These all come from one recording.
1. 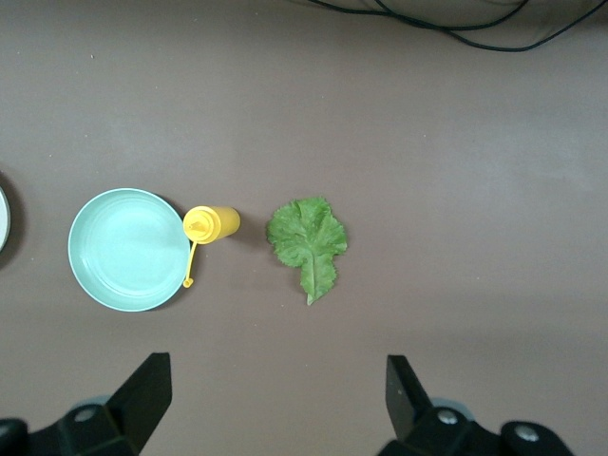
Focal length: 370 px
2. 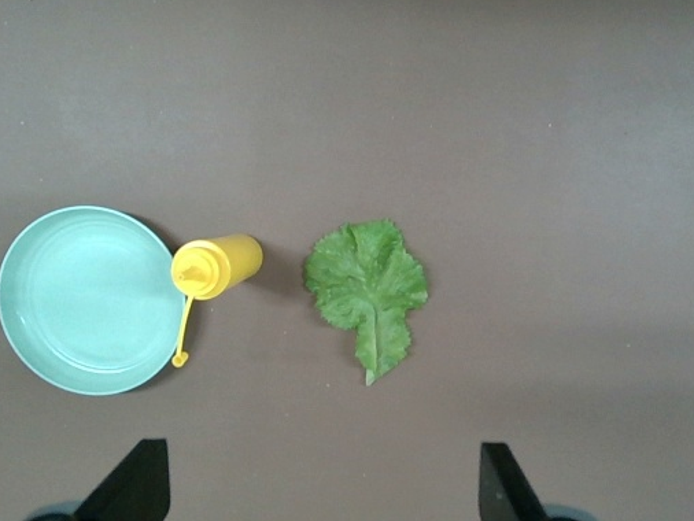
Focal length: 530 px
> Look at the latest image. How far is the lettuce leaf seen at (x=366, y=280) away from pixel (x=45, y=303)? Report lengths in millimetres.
about 345 millimeters
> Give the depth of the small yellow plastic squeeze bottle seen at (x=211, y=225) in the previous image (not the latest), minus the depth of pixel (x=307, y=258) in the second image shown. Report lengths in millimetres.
-109 millimeters
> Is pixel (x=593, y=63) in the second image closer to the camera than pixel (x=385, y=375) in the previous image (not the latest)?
yes
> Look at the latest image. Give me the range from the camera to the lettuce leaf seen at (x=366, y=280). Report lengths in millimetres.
about 545 millimeters
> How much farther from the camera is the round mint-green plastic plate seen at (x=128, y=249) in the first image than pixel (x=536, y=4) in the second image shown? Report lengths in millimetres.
88 millimeters
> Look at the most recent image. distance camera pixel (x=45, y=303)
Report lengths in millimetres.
about 574 millimeters
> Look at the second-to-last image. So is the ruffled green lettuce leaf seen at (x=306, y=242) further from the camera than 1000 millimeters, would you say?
no
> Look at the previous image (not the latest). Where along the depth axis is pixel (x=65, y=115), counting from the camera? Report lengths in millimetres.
about 593 millimeters
